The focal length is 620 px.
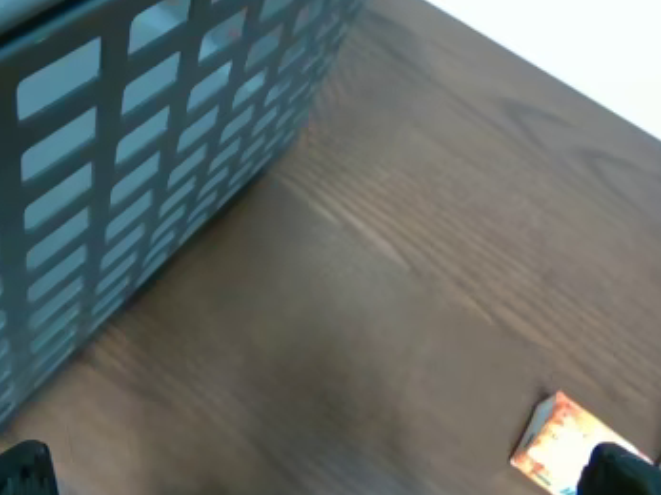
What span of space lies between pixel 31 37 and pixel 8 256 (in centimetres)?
8.5

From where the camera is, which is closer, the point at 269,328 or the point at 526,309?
the point at 269,328

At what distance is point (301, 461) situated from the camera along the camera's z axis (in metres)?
0.34

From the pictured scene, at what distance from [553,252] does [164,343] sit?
0.31 m

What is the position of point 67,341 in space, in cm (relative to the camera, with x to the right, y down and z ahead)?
(-12.2, 4.4, 28.2)

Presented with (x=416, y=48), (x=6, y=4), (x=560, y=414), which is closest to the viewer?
(x=6, y=4)

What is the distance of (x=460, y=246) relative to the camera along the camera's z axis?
1.554ft

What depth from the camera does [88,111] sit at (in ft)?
0.55

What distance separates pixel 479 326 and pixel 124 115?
31.9 cm

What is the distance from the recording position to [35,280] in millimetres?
201

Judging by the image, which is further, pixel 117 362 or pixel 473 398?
pixel 473 398

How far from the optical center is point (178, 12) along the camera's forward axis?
0.17 m

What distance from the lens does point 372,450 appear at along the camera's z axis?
0.36 metres

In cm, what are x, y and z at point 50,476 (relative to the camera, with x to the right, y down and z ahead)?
(-4.5, 3.7, 9.7)

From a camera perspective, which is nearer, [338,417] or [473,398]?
[338,417]

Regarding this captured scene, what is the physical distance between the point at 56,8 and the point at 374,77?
47.1cm

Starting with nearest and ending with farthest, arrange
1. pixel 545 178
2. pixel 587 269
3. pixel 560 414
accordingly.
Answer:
pixel 560 414 → pixel 587 269 → pixel 545 178

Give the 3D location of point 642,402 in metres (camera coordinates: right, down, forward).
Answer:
(0.221, 0.110, 0.439)

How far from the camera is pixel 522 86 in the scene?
2.042 feet

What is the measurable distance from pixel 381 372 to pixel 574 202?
10.37 inches

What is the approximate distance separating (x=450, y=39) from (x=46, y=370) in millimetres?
508

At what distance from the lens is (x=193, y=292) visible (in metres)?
0.38

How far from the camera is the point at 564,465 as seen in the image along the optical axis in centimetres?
36.1
